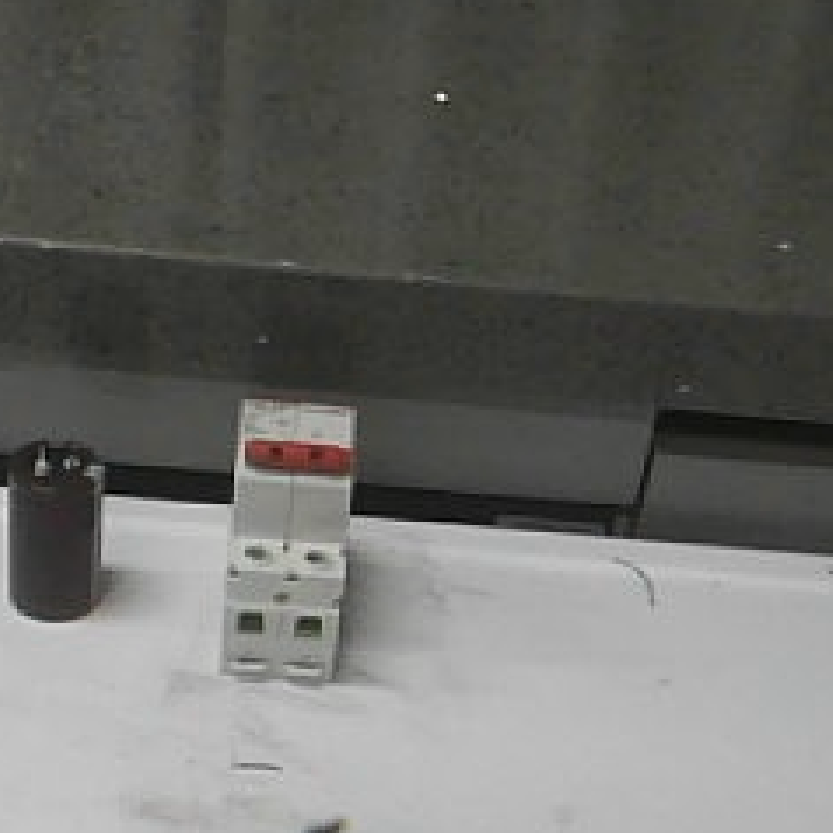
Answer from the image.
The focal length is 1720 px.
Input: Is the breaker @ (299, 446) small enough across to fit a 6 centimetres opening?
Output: yes
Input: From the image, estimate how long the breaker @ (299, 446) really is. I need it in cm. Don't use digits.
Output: eight centimetres
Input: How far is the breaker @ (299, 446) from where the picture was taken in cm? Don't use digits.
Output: fifty-one centimetres
